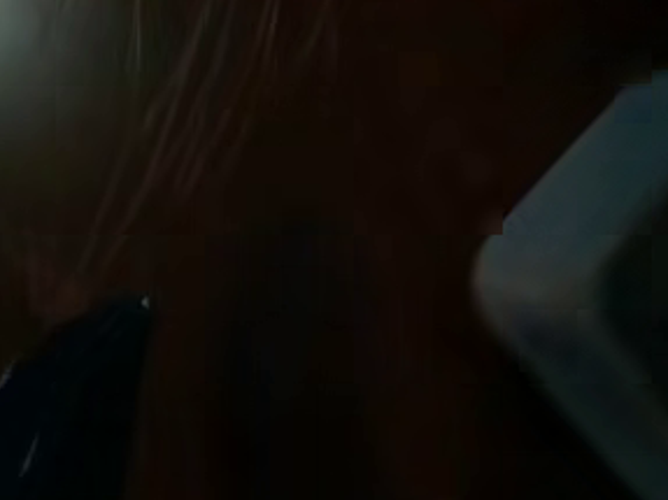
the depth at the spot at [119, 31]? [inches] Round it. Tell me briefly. The depth of the spot at [119, 31] is 6in.
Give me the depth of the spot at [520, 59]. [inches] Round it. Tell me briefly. The spot at [520, 59] sits 6in from the camera.
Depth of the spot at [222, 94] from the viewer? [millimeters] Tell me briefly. The spot at [222, 94] has a depth from the camera of 140mm.
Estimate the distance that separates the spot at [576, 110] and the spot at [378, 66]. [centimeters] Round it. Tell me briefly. Measured in 3D, the distance from the spot at [576, 110] to the spot at [378, 66] is 3cm.
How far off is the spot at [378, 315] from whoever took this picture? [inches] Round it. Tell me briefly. In this image, the depth of the spot at [378, 315] is roughly 5in.
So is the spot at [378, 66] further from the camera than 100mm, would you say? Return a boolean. true
